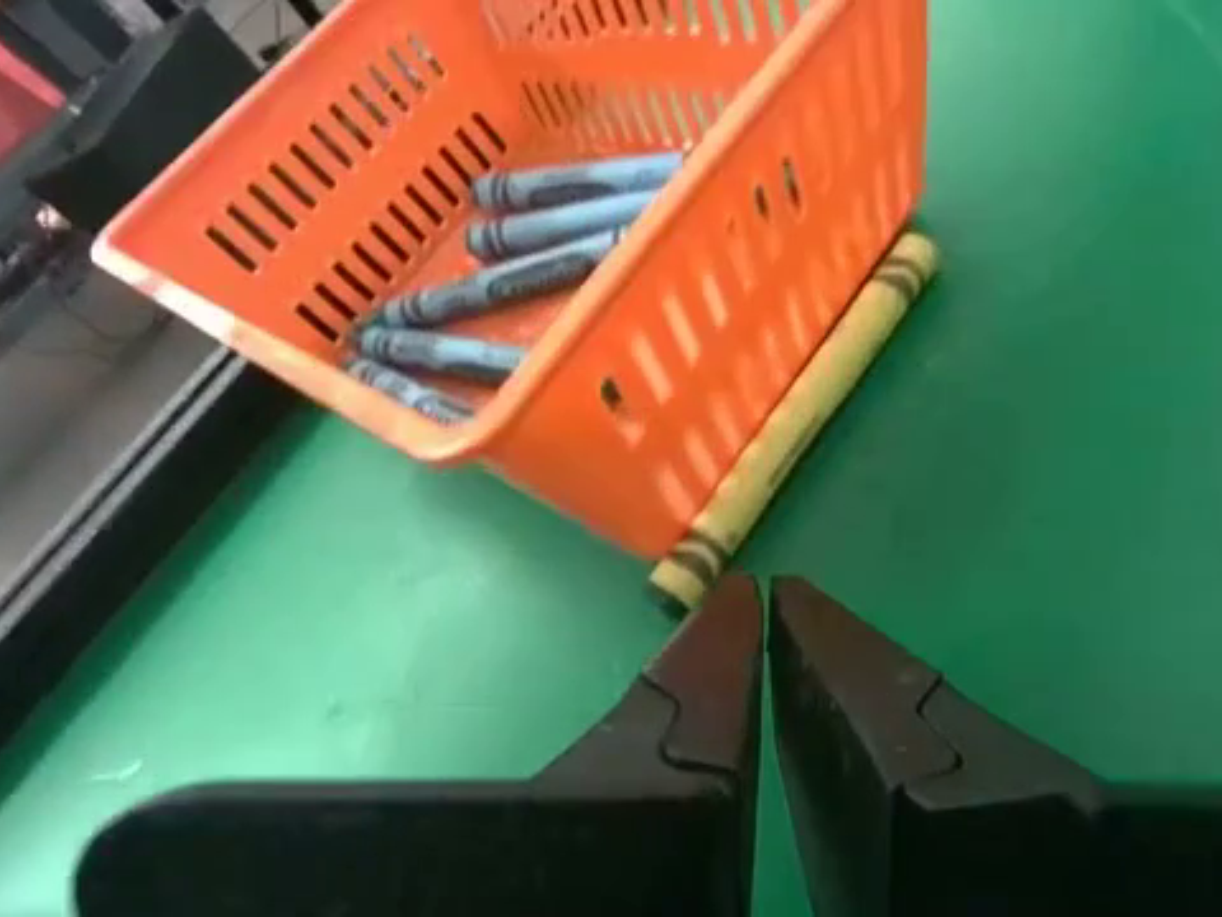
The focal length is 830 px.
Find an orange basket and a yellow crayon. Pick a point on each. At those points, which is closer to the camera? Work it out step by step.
Orange basket: at (306, 215), depth ≈ 19.9 cm
Yellow crayon: at (691, 569), depth ≈ 12.7 cm
Comparison: 12.7 < 19.9
Closer to the camera: yellow crayon
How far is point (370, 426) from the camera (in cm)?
9.4
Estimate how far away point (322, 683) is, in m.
0.158
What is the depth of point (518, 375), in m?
0.088
